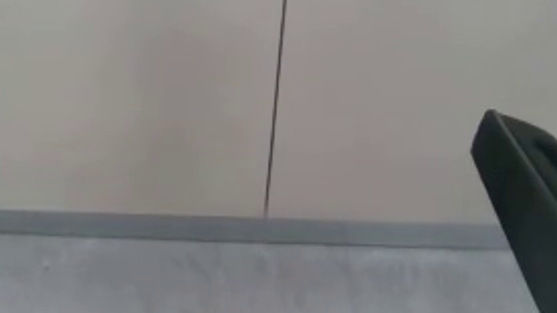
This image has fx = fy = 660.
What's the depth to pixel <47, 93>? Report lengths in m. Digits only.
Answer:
0.702
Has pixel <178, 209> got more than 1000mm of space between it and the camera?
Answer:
No.
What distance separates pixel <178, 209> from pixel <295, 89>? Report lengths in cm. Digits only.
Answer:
23.6
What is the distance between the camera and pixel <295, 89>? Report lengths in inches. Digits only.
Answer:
28.2
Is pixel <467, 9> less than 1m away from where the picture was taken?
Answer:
Yes.
